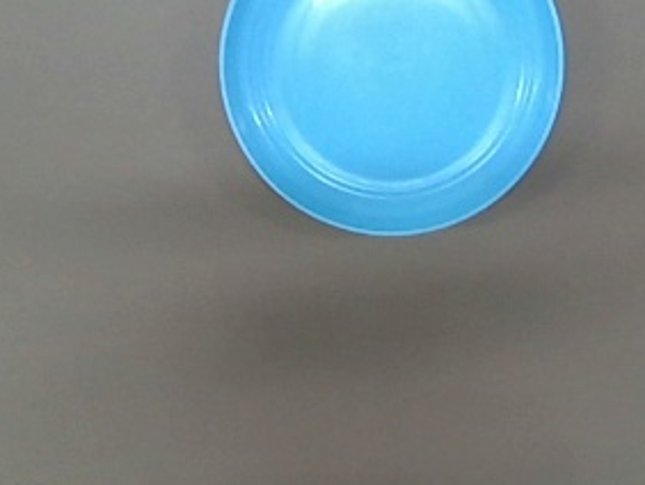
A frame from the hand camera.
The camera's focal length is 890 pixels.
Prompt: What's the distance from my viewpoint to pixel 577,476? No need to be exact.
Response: 23 in

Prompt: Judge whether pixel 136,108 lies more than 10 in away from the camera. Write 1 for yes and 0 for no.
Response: 1

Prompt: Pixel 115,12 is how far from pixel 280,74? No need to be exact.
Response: 4 in

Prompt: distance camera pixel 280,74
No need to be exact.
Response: 20 in

